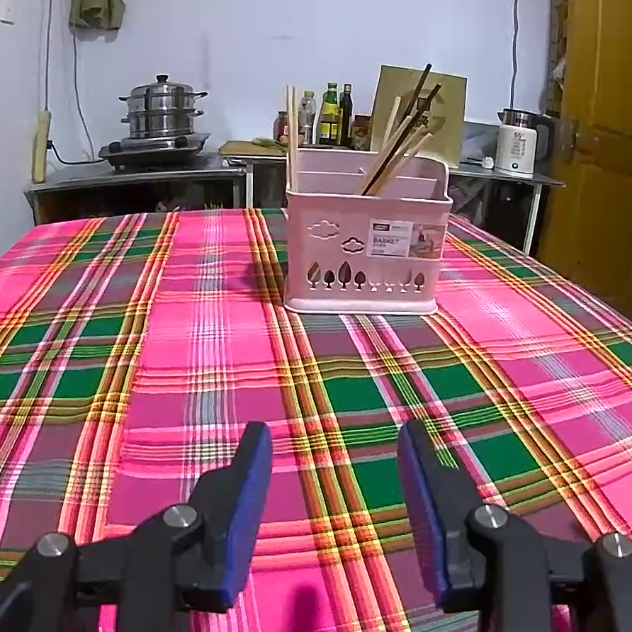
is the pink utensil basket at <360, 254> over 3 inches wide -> Yes
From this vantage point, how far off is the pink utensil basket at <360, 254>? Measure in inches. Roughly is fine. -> Looks like 15 inches.
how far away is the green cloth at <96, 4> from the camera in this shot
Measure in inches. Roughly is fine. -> Maybe 44 inches.
